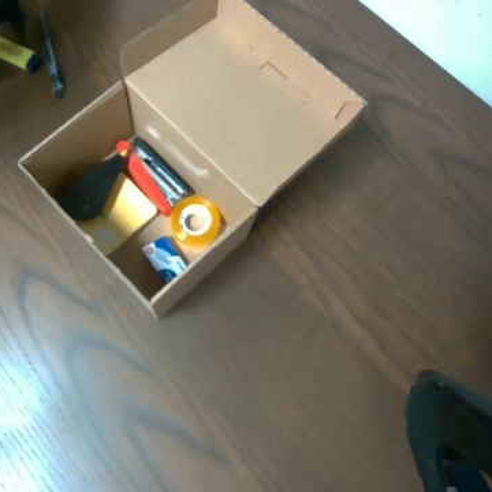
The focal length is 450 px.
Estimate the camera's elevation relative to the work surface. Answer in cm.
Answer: 48.3 cm
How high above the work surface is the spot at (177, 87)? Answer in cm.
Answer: 10.1 cm
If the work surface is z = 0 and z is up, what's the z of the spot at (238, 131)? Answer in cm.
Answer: 10.0 cm
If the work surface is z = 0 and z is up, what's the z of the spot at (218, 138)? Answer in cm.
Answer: 10.0 cm
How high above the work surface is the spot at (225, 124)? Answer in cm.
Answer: 10.0 cm
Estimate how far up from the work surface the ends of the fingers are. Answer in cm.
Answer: 38.3 cm
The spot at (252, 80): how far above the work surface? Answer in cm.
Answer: 9.8 cm
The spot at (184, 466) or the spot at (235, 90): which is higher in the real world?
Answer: the spot at (235, 90)
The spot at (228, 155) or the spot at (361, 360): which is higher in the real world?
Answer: the spot at (228, 155)
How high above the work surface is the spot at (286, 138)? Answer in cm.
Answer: 9.9 cm
